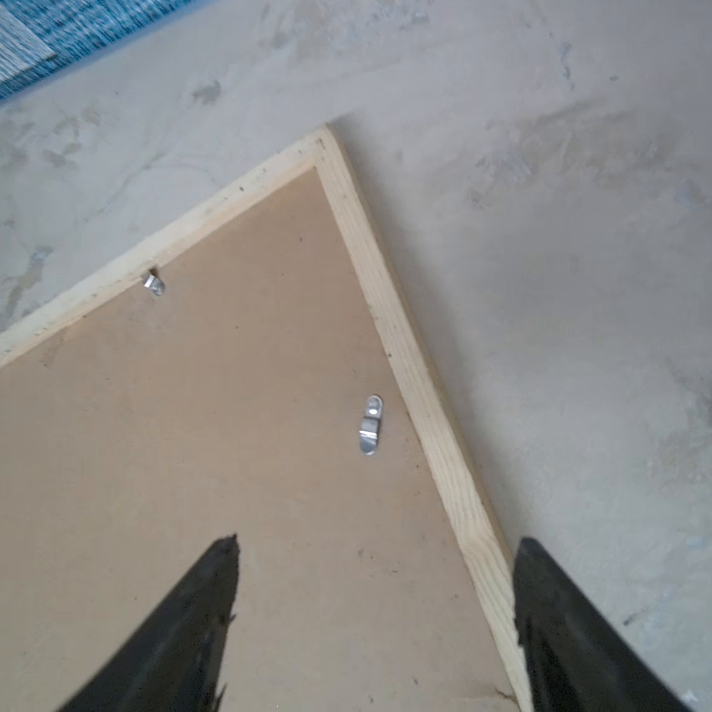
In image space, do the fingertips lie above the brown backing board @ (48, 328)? No.
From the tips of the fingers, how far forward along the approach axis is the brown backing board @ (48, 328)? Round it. 19 centimetres along the approach axis.
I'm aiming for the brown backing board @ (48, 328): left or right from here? Left, judging by the image.
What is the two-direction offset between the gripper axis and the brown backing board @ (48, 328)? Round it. It's 21 centimetres left and 4 centimetres down.
